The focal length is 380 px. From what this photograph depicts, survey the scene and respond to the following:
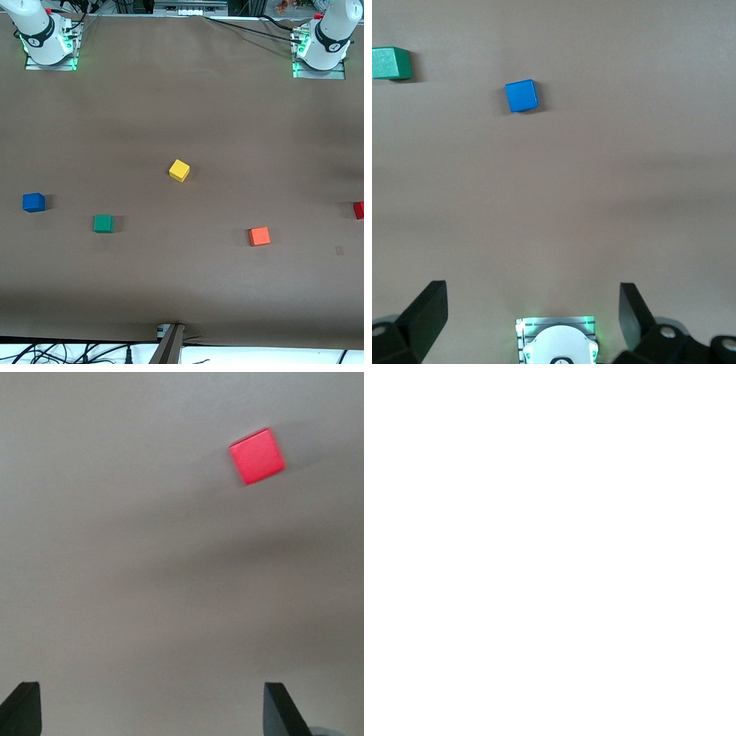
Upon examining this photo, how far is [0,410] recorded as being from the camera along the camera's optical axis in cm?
49.2

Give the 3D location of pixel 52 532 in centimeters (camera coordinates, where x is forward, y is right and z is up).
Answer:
(54.4, -18.8, 3.1)

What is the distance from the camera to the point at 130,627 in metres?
0.580

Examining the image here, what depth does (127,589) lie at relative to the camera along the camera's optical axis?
55.6 cm

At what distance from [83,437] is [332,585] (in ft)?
1.248

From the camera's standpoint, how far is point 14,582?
0.586m

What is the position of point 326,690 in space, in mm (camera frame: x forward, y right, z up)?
(562, 214, -202)

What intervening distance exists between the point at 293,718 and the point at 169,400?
1.353ft

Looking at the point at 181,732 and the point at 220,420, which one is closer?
the point at 220,420

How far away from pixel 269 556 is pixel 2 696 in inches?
21.09

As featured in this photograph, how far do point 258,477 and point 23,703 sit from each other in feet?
1.157

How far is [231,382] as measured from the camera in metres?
0.437

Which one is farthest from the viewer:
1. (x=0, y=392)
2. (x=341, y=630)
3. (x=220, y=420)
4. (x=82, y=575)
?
(x=82, y=575)

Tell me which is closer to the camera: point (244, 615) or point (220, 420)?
point (220, 420)

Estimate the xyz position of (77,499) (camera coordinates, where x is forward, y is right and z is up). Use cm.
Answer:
(51.9, -14.4, 7.6)

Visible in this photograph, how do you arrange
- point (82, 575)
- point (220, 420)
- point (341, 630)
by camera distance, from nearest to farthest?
1. point (220, 420)
2. point (341, 630)
3. point (82, 575)

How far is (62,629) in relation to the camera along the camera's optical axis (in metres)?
0.601

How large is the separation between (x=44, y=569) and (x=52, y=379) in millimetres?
267

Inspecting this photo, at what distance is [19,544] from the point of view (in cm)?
55.9

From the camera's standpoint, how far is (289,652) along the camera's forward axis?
0.550 metres

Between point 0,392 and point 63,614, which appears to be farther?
point 63,614

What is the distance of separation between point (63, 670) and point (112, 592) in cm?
18.1

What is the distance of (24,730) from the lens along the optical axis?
0.135m
